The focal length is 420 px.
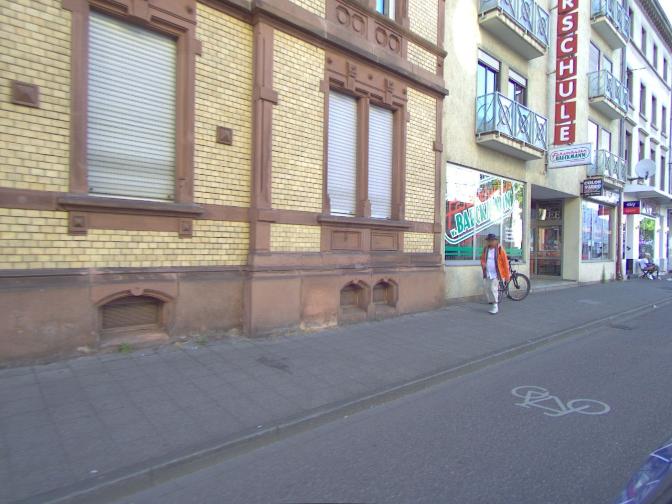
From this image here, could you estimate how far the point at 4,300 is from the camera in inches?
162

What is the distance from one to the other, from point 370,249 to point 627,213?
16.9 meters

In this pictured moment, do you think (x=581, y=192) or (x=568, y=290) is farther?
(x=581, y=192)

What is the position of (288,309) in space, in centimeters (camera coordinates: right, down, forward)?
(-72, 83, 624)

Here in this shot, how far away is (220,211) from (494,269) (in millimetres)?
5989

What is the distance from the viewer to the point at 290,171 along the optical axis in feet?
21.0

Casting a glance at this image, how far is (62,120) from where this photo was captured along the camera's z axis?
451cm

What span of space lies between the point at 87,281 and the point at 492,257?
749cm

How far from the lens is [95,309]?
4.88m

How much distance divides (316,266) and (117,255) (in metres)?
2.90

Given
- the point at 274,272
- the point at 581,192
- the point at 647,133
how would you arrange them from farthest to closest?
the point at 647,133 → the point at 581,192 → the point at 274,272

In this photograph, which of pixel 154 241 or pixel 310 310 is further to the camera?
pixel 310 310

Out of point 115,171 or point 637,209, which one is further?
point 637,209

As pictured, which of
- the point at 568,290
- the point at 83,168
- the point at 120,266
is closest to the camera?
the point at 83,168

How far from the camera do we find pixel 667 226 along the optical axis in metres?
24.9

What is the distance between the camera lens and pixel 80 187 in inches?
181

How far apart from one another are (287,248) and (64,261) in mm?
2910

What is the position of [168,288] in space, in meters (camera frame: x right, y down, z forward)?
(-2.12, 0.45, 5.24)

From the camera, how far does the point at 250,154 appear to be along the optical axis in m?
6.10

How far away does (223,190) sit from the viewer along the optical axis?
19.1 ft

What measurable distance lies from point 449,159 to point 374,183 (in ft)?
8.75

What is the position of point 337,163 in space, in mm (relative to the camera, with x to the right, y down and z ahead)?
(25, -1502, 7308)

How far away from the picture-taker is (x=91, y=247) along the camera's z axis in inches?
187
